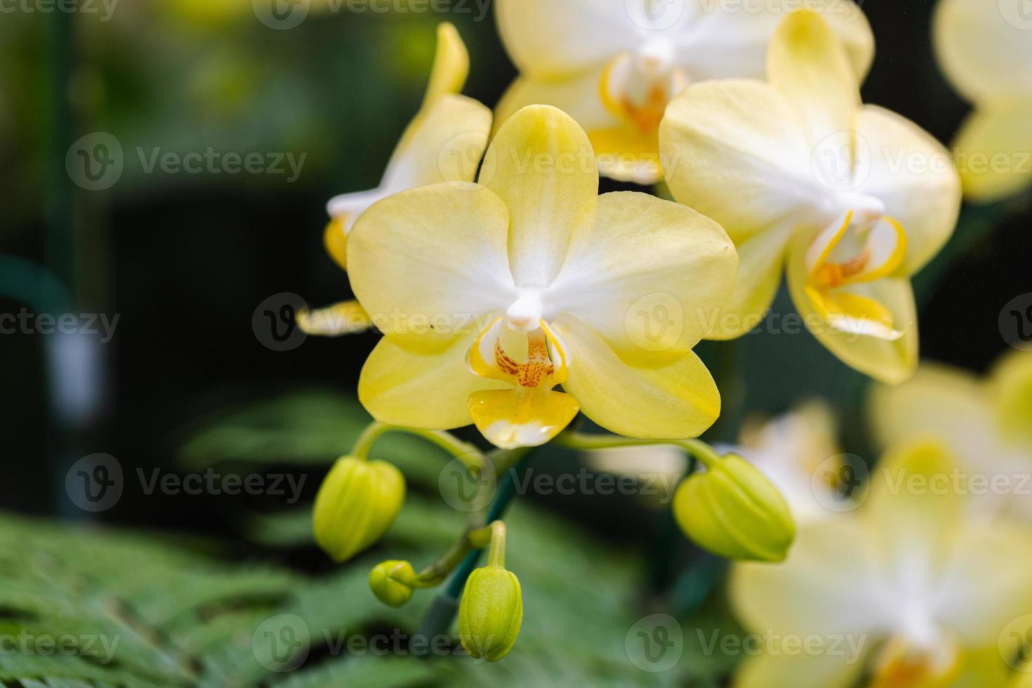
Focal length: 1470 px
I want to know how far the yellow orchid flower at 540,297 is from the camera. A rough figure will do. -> It's 31 cm away.
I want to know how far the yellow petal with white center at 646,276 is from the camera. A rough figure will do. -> It's 30 cm away.
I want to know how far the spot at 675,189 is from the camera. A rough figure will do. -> It's 31 cm away.
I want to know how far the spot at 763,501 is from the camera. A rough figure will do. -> It's 31 cm away.
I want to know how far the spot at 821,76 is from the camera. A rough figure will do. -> It's 32 cm away.
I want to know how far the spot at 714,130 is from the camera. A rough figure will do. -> It's 31 cm away.
